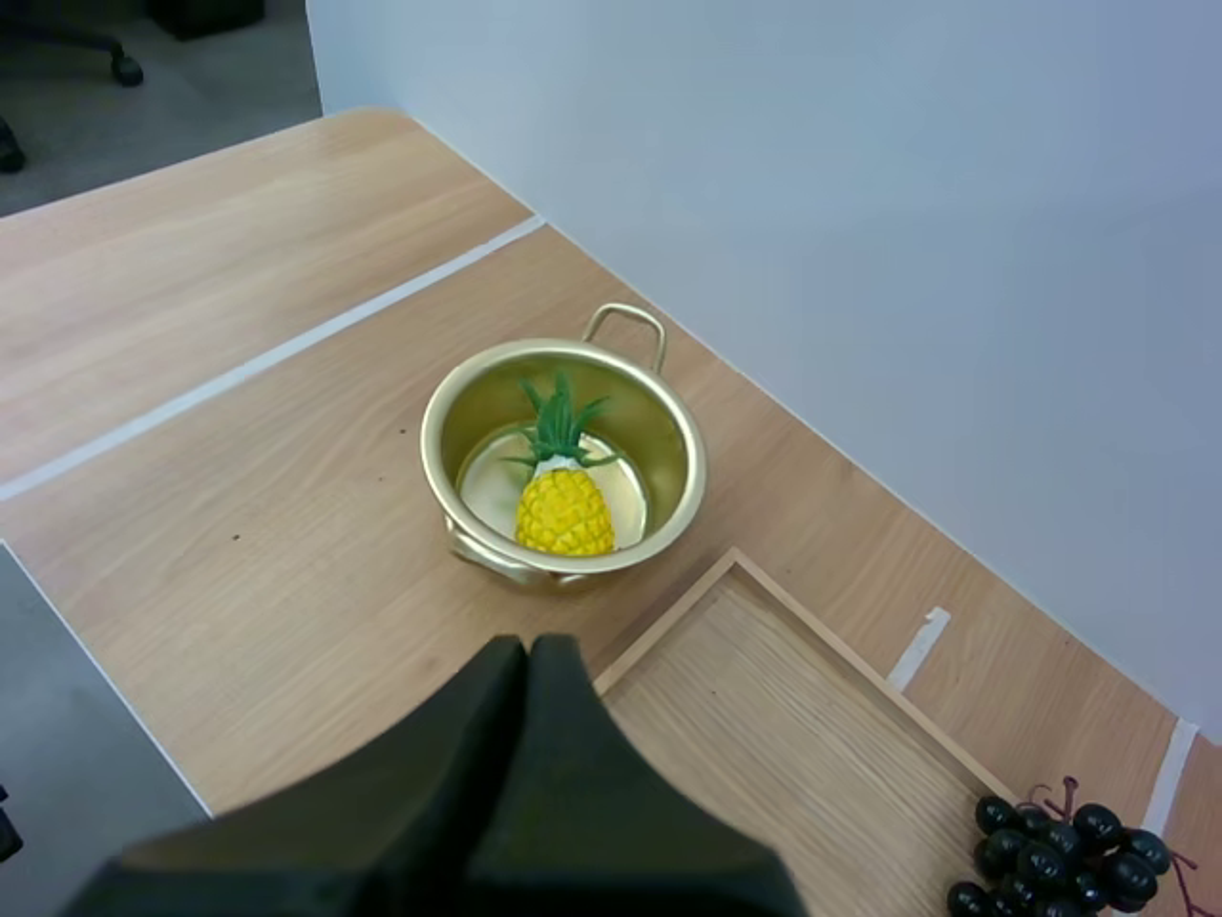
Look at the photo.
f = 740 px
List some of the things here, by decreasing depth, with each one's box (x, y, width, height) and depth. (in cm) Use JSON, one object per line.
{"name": "gold metal pot", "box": [420, 304, 286, 282], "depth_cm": 48.3}
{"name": "wooden tray", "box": [596, 550, 418, 367], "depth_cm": 42.6}
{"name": "yellow toy pineapple", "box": [514, 374, 107, 182], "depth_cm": 41.3}
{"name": "black grape bunch", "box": [947, 778, 271, 139], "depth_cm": 34.2}

